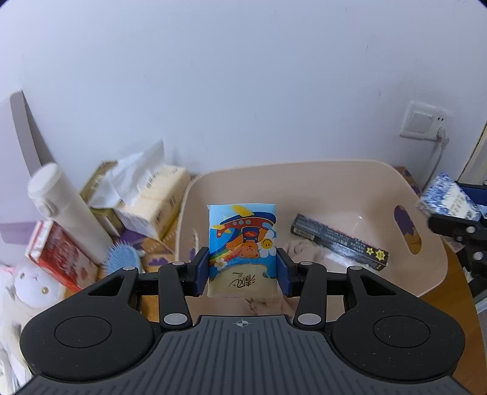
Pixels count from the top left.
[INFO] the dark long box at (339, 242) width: 33 mm
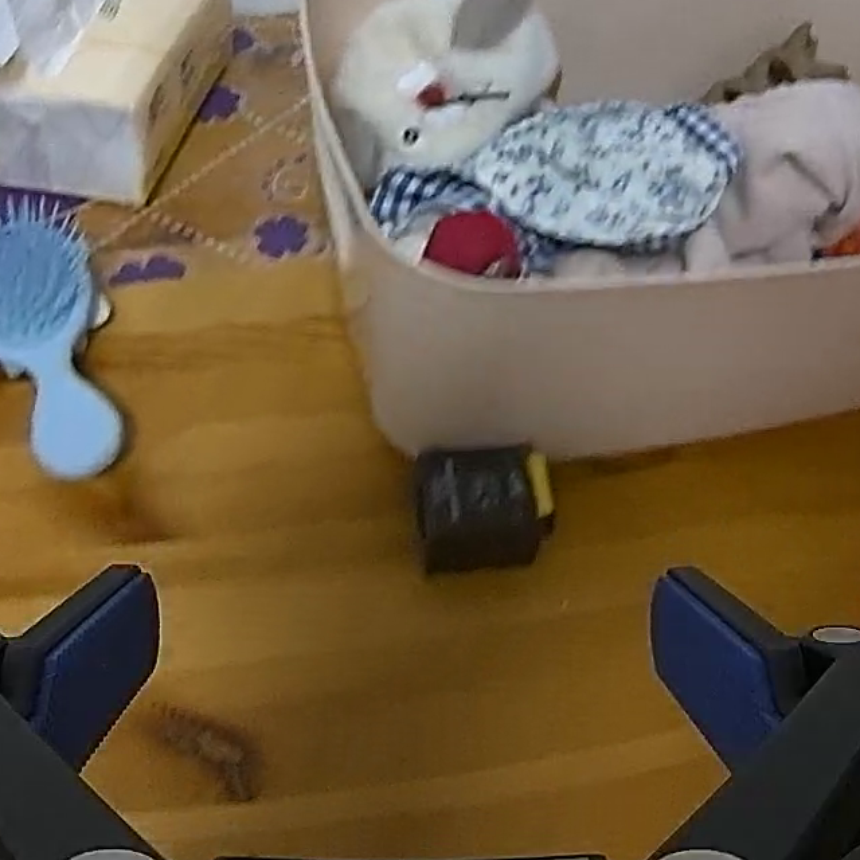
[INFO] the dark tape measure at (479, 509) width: 47 mm
